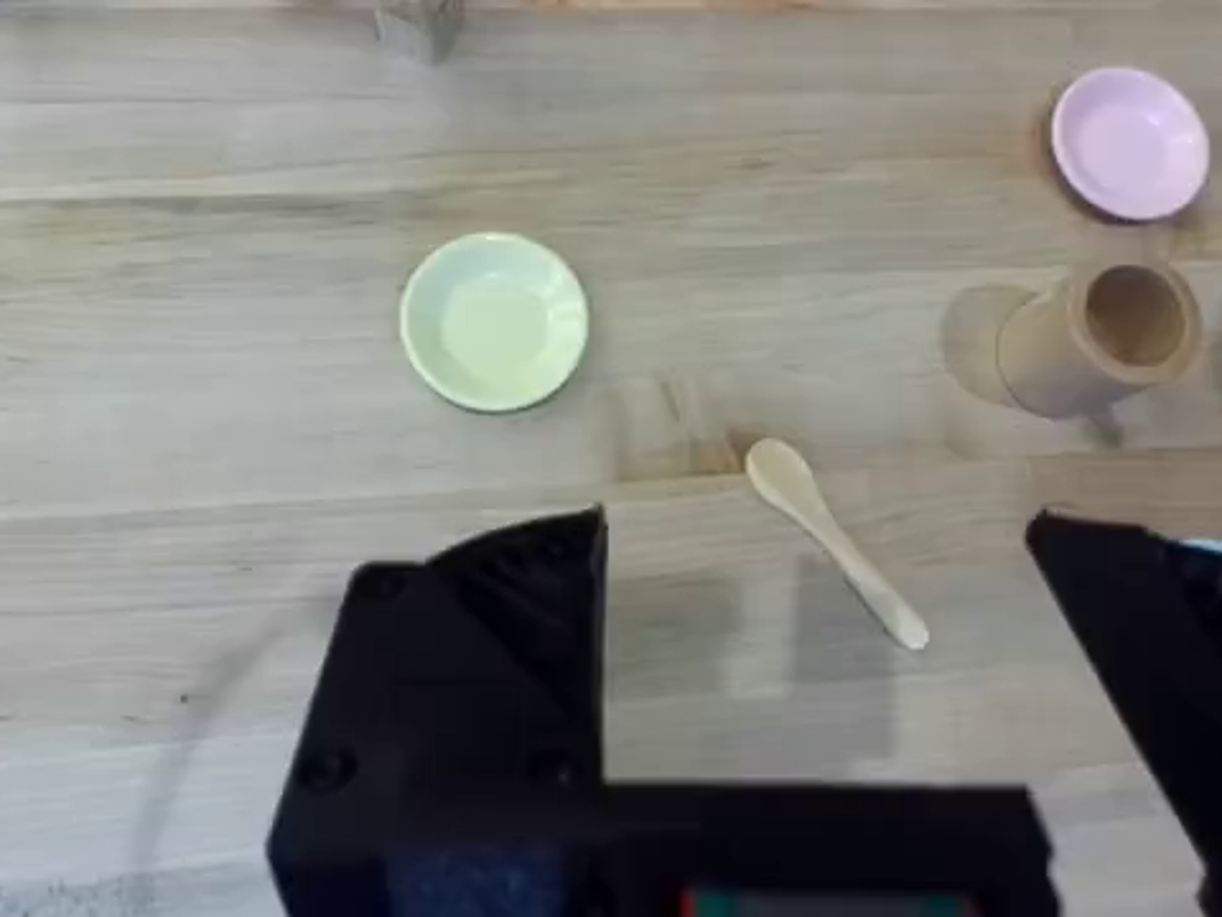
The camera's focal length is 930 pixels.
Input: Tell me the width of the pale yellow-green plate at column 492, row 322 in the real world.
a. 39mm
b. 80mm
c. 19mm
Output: b
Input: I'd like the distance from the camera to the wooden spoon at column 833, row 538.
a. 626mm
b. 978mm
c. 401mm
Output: c
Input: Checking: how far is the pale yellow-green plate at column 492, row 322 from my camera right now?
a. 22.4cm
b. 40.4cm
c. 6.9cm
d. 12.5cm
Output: b
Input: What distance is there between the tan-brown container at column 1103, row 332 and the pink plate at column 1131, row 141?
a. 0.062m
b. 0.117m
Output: b
